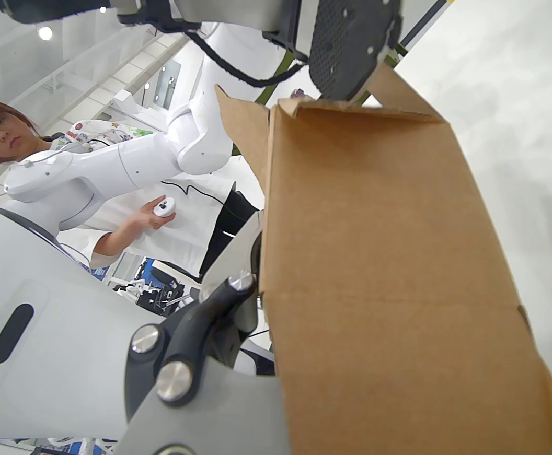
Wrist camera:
From the lens, the spot at pixel [22, 214] is about 36.8 cm away.
Taking depth into account, the spot at pixel [456, 89] and the spot at pixel [22, 214] are 66.3 cm apart.
The photo places the spot at pixel [126, 232] at a depth of 73.8 cm.
The spot at pixel [456, 89] is at a depth of 30.0 cm.
